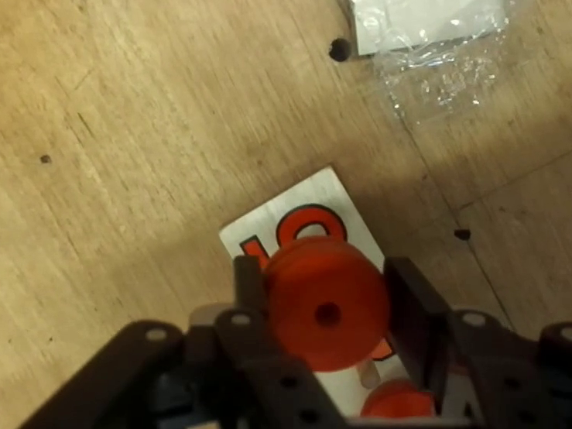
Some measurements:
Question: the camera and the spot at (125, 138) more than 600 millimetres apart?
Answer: No

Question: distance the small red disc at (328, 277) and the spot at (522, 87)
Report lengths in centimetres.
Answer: 12.5 centimetres

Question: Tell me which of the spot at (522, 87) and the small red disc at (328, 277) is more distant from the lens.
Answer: The spot at (522, 87)

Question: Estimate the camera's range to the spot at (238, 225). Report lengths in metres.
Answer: 0.242 metres

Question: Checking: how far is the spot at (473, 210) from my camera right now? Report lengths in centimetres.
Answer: 24.1 centimetres

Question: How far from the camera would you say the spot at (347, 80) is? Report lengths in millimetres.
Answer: 233 millimetres

